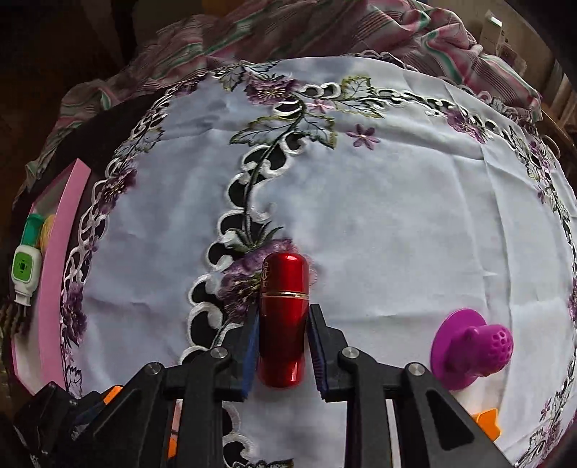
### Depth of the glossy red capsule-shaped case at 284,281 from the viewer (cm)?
10.8

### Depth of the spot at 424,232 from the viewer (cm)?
13.2

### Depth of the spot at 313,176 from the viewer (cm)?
15.5

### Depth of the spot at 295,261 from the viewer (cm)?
11.3

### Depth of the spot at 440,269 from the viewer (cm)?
12.2

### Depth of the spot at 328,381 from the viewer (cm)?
6.8

